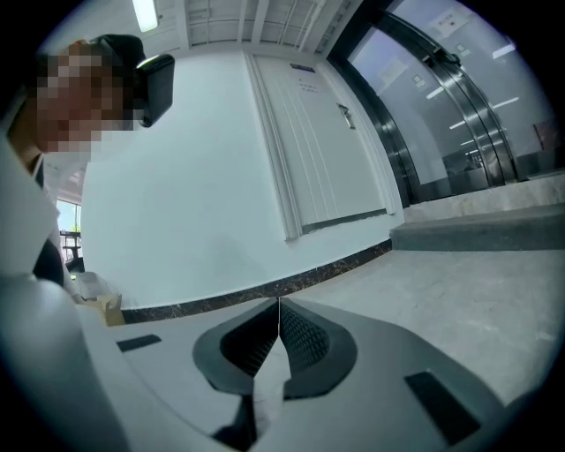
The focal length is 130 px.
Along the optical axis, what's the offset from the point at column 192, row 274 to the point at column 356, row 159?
17.0 inches
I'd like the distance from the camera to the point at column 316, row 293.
24.8 inches
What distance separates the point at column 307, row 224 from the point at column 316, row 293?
15.2 inches
